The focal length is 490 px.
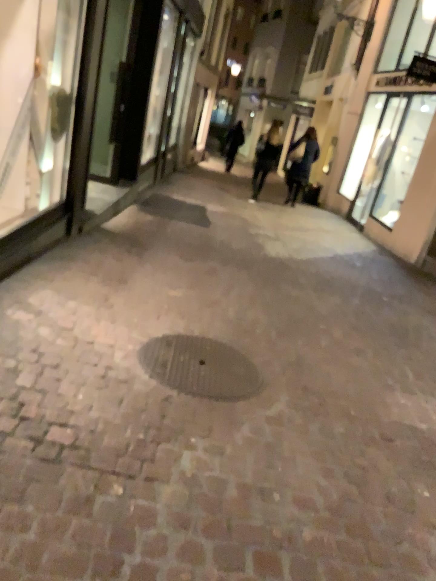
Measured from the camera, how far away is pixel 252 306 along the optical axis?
3855 mm

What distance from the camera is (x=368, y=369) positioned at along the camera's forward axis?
124 inches

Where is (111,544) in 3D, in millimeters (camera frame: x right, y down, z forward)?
(-309, 761, 1430)

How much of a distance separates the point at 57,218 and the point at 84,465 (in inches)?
111

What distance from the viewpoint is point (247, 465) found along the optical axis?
1.94 metres

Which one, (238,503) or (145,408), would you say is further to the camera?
(145,408)

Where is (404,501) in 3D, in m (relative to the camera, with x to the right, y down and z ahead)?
(0.74, 0.87, 1.95)

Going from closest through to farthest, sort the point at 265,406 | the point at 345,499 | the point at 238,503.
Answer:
the point at 238,503, the point at 345,499, the point at 265,406

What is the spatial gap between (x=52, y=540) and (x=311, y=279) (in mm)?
3928

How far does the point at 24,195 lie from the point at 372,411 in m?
3.42

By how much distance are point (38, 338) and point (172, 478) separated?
1.16m

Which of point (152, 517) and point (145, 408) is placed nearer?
point (152, 517)

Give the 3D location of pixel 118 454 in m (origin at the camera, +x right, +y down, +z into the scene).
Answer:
(-0.37, 0.63, 1.82)

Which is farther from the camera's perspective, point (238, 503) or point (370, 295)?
point (370, 295)

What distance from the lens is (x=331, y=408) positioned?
2.55 m

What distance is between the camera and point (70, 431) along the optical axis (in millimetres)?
1879

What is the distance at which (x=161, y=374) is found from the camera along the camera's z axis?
2.49 meters

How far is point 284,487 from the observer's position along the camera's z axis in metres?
1.85

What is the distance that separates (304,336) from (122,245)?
2.02 meters

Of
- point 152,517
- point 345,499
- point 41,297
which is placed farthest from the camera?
point 41,297

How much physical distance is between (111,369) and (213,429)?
2.00ft

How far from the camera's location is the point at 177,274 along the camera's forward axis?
13.8 feet

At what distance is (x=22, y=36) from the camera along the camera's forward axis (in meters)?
3.91
